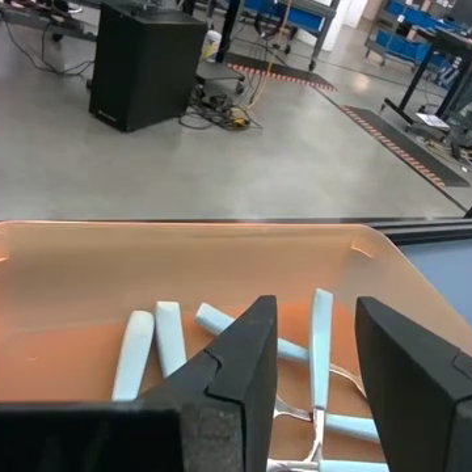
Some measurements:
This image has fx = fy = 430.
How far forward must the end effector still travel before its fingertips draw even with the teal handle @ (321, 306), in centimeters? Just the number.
17.1
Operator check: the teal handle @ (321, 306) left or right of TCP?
right
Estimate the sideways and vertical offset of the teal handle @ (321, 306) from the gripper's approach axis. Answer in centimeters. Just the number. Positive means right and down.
(1.9, 9.1)
